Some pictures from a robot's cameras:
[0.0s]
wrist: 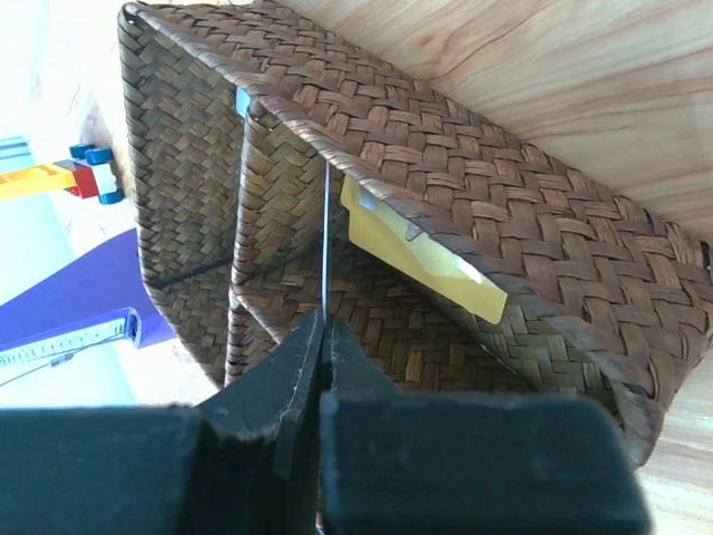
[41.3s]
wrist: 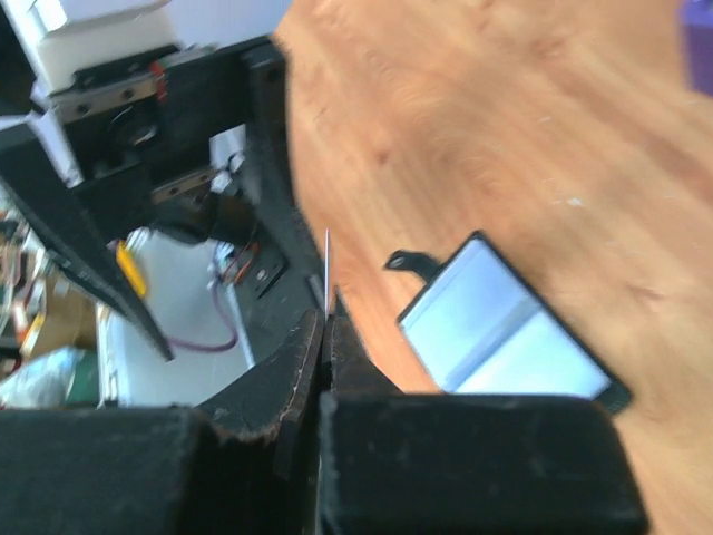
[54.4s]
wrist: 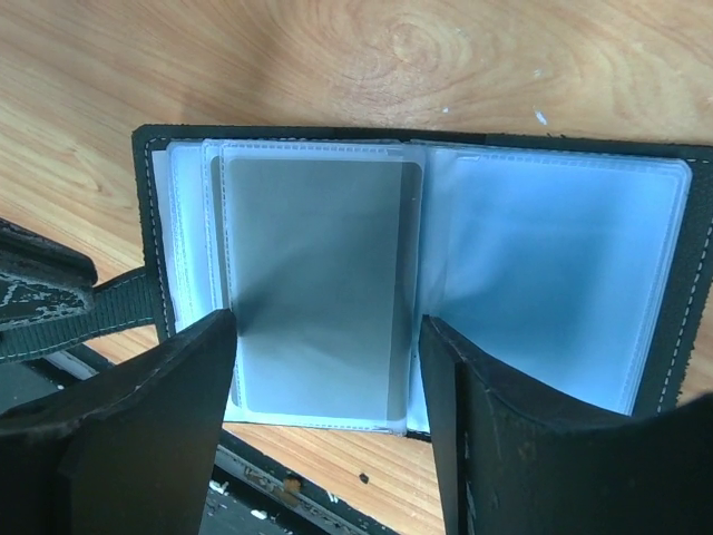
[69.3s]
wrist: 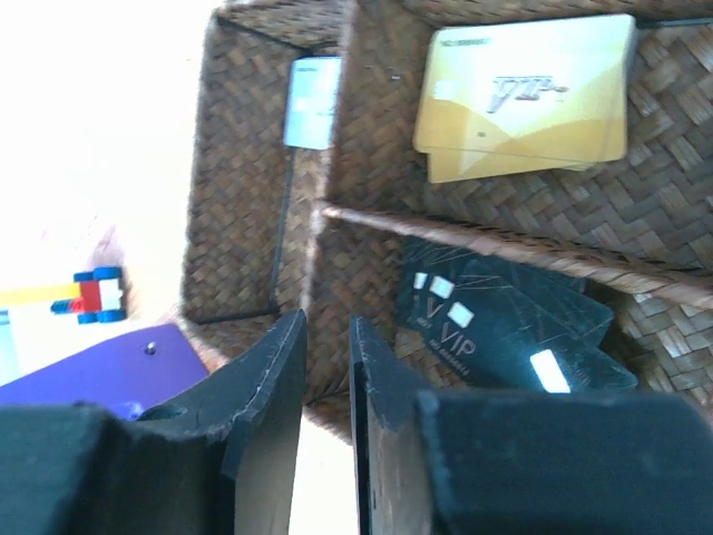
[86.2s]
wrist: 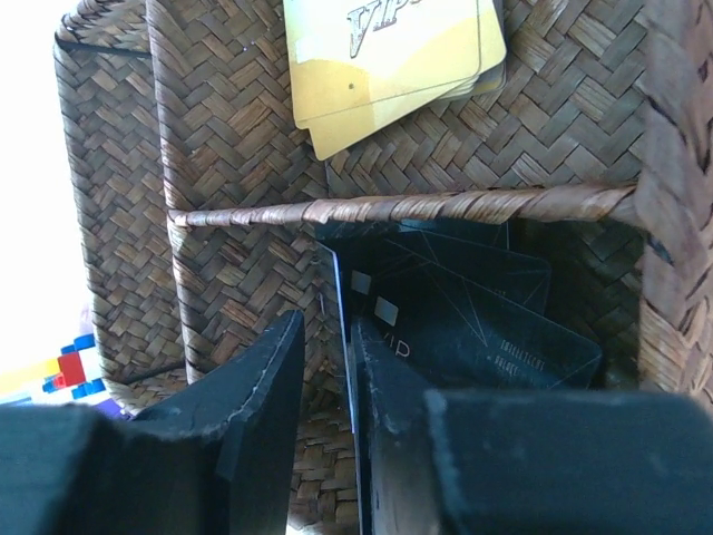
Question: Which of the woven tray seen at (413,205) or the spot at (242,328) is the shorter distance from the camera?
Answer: the woven tray seen at (413,205)

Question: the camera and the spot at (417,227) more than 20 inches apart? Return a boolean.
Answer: false

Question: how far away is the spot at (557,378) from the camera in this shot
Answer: roughly 5.7 inches

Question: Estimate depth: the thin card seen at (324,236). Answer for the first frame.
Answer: roughly 9.1 inches

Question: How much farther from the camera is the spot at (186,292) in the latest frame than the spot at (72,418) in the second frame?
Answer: 5.6 inches

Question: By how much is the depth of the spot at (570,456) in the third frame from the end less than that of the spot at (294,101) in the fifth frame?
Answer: 5.8 inches

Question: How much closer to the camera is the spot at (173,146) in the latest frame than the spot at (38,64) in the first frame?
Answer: 18.4 inches

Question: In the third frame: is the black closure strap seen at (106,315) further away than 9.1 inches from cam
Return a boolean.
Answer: false

